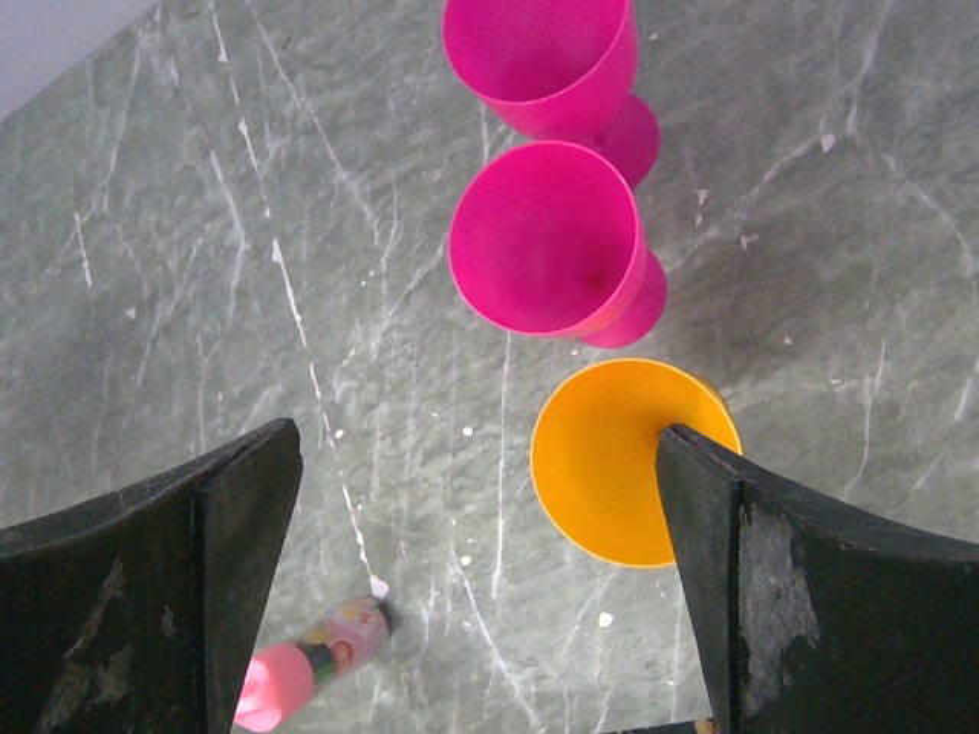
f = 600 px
1. Give me the side offset to the yellow bowl seen at column 600, row 424, measured from the fingertips.
Right 0.049 metres.
2. Determine the axial distance between the fingertips and the yellow bowl seen at column 600, row 424.
0.073 metres.
